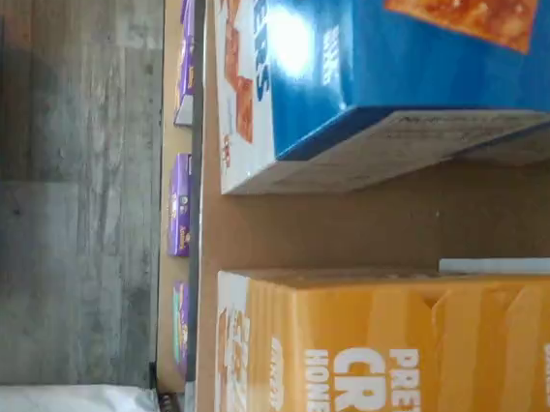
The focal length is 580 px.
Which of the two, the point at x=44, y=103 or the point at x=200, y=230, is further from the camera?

the point at x=44, y=103

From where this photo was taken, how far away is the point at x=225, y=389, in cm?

28.1 cm

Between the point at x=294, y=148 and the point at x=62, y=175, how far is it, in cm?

89.8 cm

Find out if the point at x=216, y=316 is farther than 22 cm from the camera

yes

